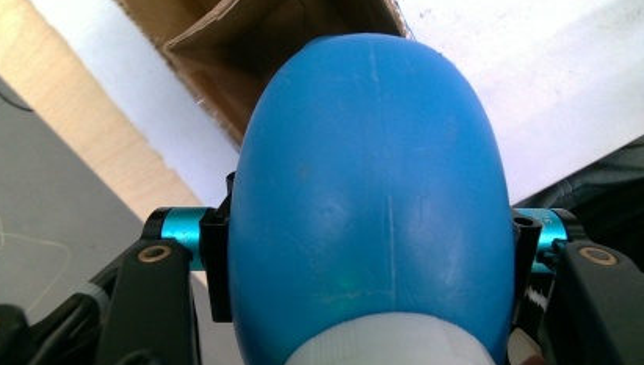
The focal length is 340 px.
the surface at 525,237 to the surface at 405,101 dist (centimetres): 4.5
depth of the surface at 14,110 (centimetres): 94.4
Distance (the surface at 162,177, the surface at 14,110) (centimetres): 92.4
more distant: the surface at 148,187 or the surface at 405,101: surface at 148,187
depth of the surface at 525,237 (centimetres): 8.1
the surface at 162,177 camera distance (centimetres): 35.5
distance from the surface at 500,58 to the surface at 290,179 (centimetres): 31.5
